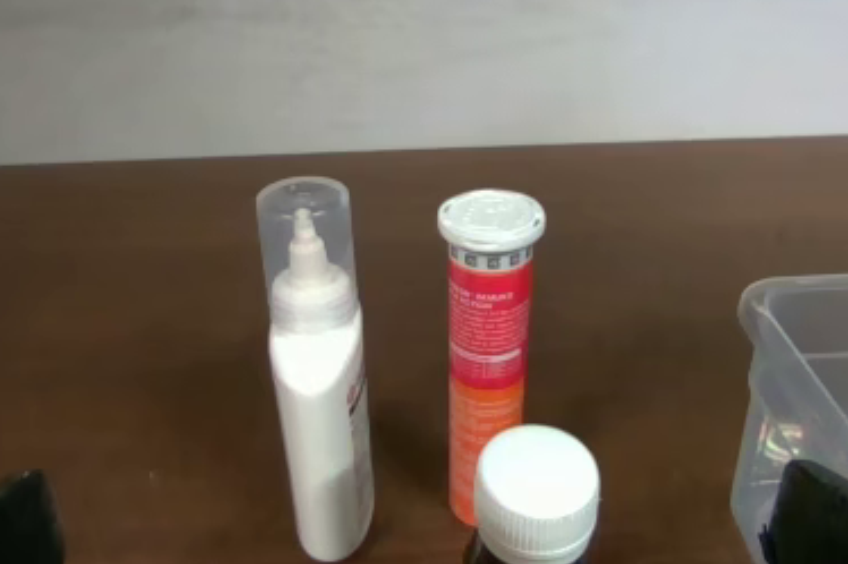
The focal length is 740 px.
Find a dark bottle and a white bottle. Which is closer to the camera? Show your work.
Dark bottle: at (538, 479), depth ≈ 17.5 cm
White bottle: at (316, 334), depth ≈ 24.4 cm
Depths: 17.5 < 24.4
Closer: dark bottle
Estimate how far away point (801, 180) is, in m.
0.559
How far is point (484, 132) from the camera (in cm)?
62.3
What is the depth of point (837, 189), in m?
0.546
